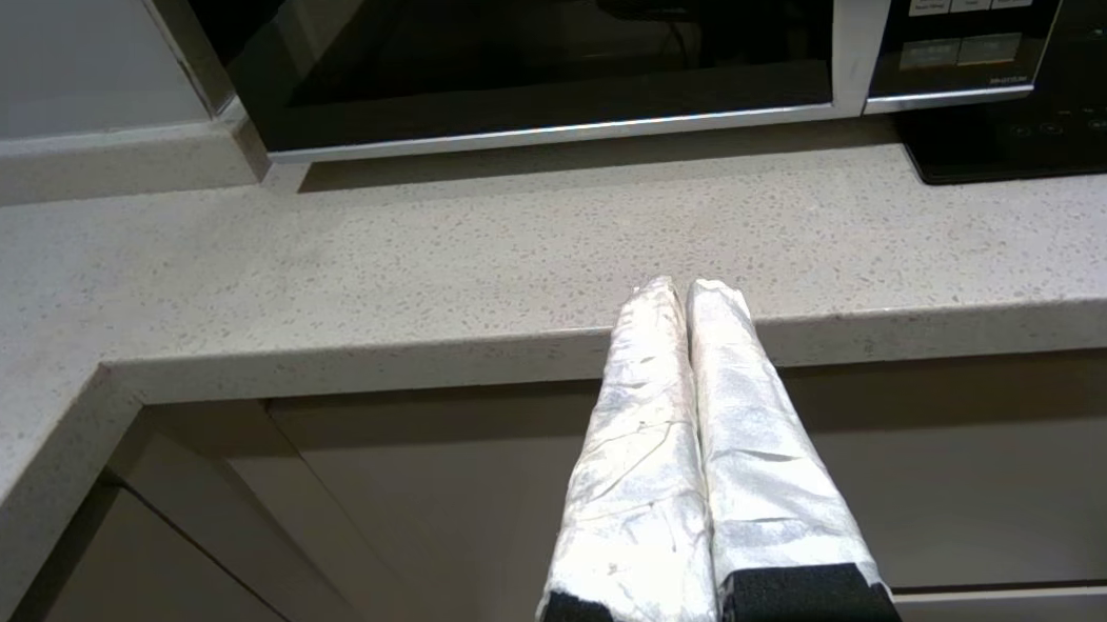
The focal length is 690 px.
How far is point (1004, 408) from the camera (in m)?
0.403
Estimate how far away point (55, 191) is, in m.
0.530
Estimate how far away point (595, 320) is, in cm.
37.0
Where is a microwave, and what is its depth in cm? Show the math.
Position in the image: (397, 54)
Endpoints: (219, 58), (1041, 58)
Span in pixels = 1041 - 219 = 822 px
Physical span ≈ 49.1 cm
Depth = focal length · physical span / span in pixels = 690 · 49.1 / 822 = 41.2 cm
